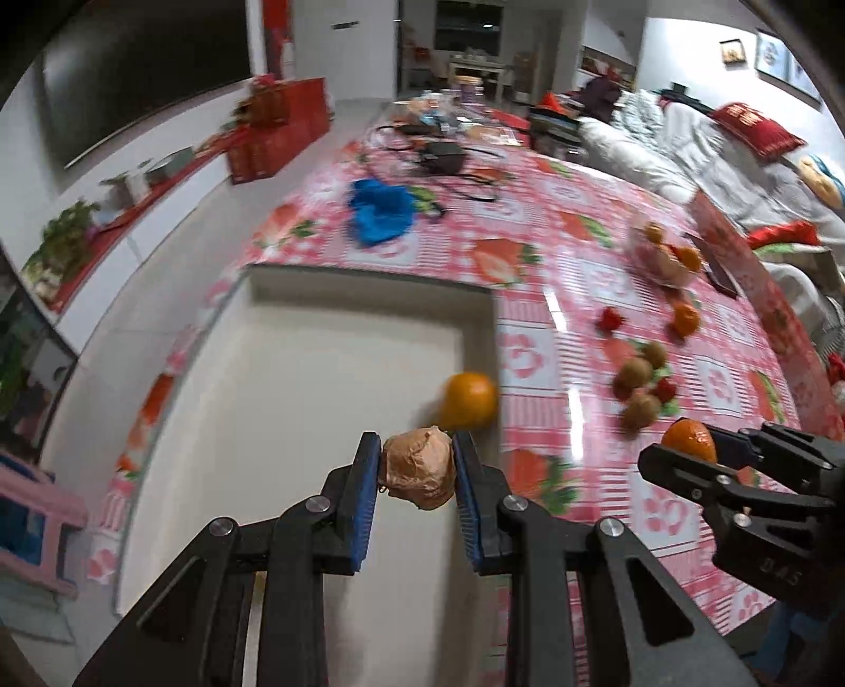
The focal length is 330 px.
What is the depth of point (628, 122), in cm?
158.1
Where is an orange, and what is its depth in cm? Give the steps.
Location: (470, 399)
Edge pixels: (441, 394), (497, 413)
Apparent size = √((497 − 441)² + (413 − 394)²) = 59 px
Real size ≈ 3.4 cm
Depth = focal length × real size ÷ apparent size = 330 × 3.4 ÷ 59 = 19.0 cm
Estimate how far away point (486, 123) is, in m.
0.771
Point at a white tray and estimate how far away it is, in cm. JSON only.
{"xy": [316, 339], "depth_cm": 24.1}
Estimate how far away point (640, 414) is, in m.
0.193
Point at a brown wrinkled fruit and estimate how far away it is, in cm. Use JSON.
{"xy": [419, 468], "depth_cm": 10.1}
